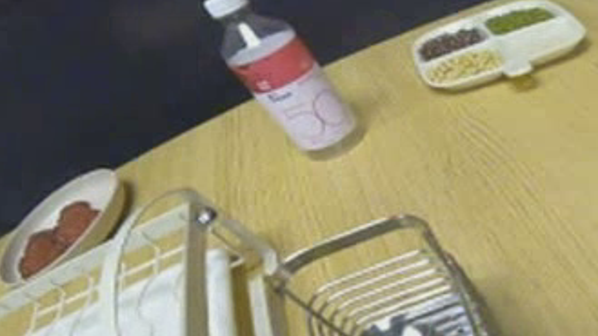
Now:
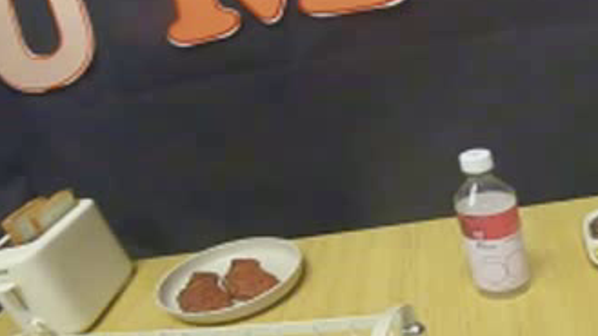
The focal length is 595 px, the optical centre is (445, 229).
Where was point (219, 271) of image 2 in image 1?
[51, 226]
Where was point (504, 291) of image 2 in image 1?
[332, 146]
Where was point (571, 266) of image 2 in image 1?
[408, 98]
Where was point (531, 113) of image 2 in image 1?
out of view
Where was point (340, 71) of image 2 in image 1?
out of view
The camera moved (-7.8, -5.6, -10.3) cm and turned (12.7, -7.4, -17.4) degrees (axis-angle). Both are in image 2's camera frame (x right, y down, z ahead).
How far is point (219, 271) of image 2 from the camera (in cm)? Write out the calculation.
Same point in image 1: (51, 226)
Lens distortion: too large to triangulate
Estimated depth ≈ 71.7 cm
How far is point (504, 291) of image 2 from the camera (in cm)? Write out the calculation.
Same point in image 1: (332, 146)
Lens distortion: too large to triangulate
Estimated depth ≈ 57.8 cm
